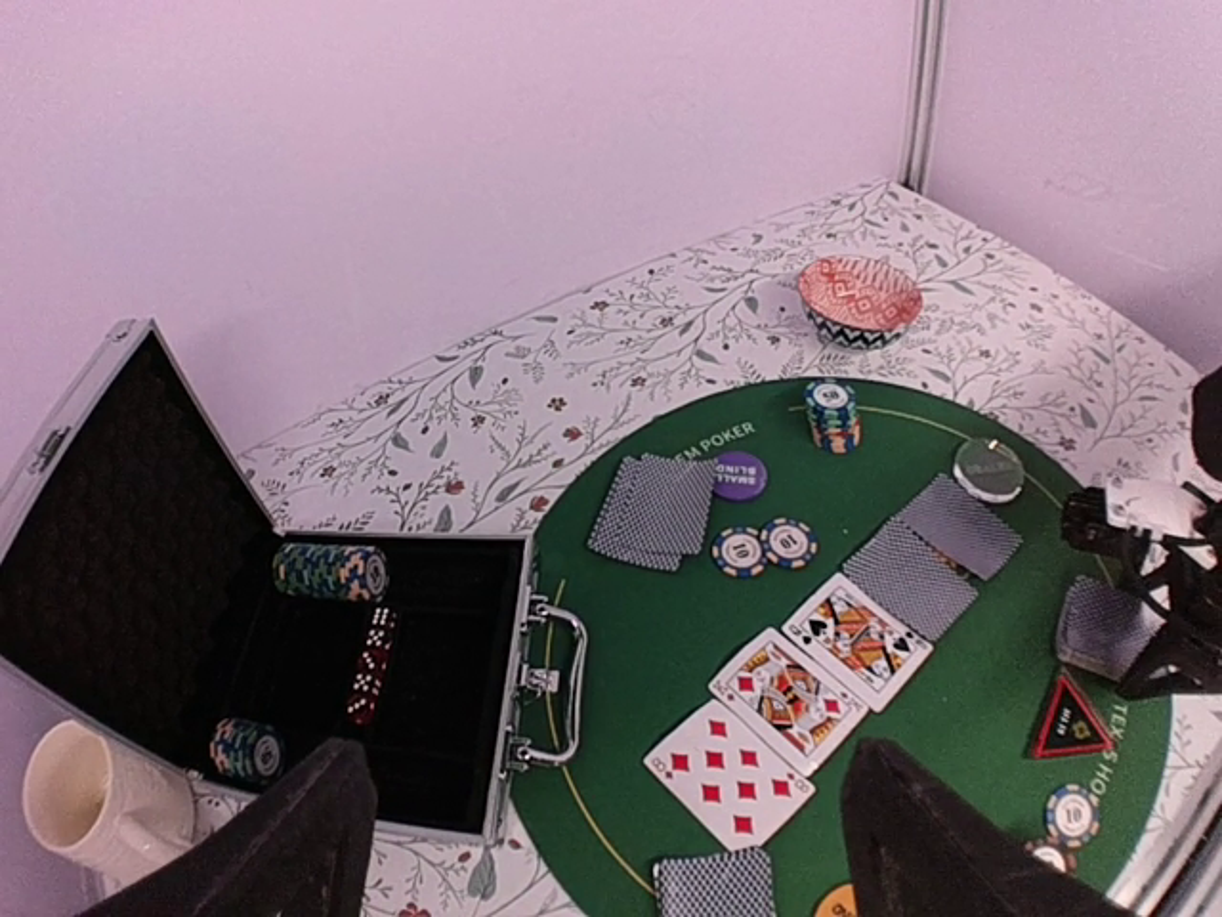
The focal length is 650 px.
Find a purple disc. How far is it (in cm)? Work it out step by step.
Location: (739, 478)
Opposite edges: (716, 476), (766, 476)
Apparent size = 766 - 716 = 50 px
Actual size ~ 3.8 cm
Depth = focal length * actual size / apparent size = 650 * 3.8 / 50 = 49.4 cm
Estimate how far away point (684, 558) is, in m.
0.443
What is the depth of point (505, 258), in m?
0.608
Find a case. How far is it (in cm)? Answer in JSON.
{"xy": [142, 606], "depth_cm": 31.3}
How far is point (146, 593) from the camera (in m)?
0.315
